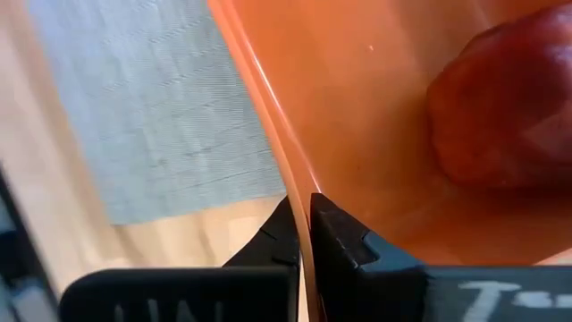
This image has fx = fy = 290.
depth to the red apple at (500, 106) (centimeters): 12.2
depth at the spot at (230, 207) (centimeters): 22.4
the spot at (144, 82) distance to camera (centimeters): 21.6
